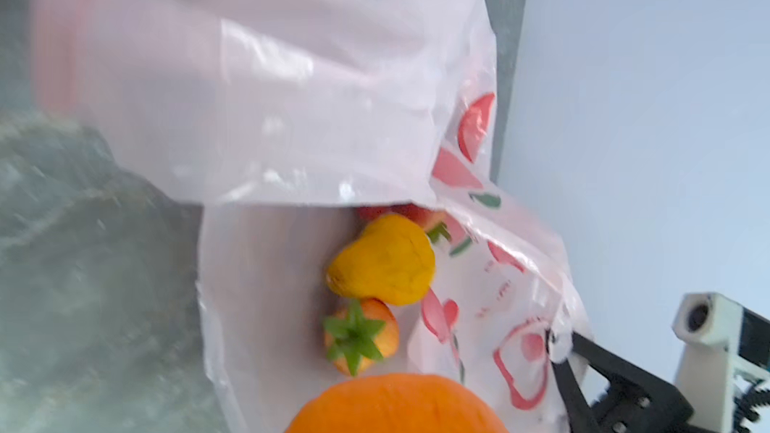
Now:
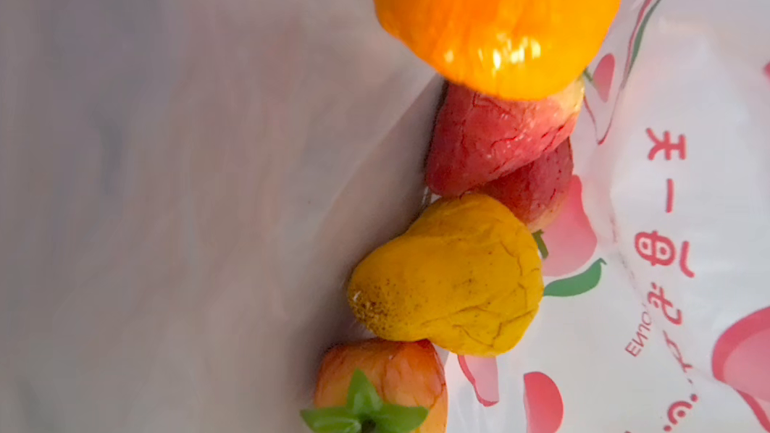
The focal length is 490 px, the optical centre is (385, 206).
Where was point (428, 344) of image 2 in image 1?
[378, 299]
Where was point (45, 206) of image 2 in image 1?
[196, 248]
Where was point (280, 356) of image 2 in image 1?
[298, 319]
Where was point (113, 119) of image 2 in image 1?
[211, 214]
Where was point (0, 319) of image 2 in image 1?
[187, 291]
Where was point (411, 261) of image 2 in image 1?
[354, 253]
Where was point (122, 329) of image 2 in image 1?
[224, 298]
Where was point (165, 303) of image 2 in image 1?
[238, 286]
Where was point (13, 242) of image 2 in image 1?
[189, 262]
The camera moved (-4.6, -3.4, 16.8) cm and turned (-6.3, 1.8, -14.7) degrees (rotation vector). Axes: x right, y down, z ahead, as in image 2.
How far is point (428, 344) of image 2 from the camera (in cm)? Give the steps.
In image 1: (378, 299)
Lens distortion: small, but non-square pixels can throw off triangulation
Depth ≈ 20.7 cm
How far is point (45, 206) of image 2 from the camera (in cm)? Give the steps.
In image 1: (196, 248)
Lens distortion: small
With the camera's turn undone = (196, 248) rotated by (6.3, -1.8, 14.7) degrees = (180, 143)
Parallax in x = 180 - 45 = 135 px
Pixels from centre = 180 - 385 = -205 px
Depth = (focal length × move right - pixels from centre × move ahead) / parallax = (490 × (-4.6) - (-205) × 16.8) / 135 = (-2254 - (-3444)) / 135 = 1190 / 135 = 8.8 cm
